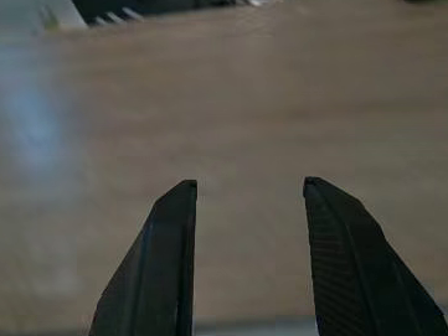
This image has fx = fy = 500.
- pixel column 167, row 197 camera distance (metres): 0.099
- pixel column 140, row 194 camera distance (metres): 0.382
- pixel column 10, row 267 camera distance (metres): 0.328
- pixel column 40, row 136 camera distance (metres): 0.488
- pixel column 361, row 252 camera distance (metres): 0.083
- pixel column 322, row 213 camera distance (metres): 0.099
